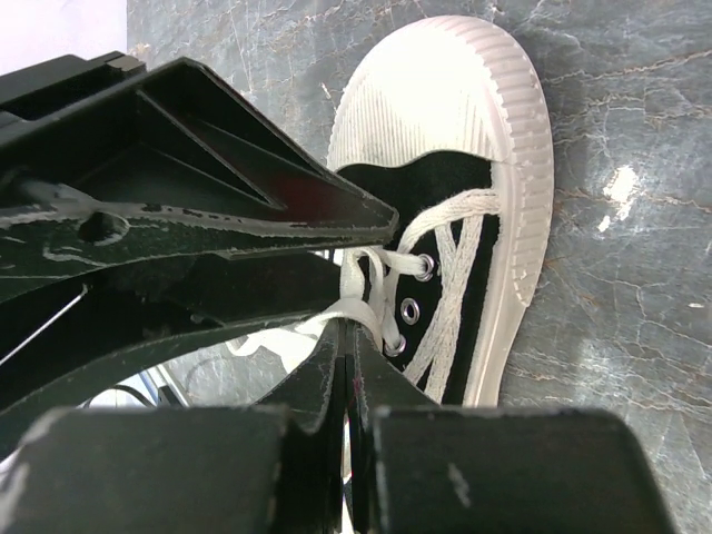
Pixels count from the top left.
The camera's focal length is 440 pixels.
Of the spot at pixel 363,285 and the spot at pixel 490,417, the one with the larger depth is the spot at pixel 363,285.
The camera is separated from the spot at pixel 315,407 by 76 mm.
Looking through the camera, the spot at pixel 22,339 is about 118 mm away.
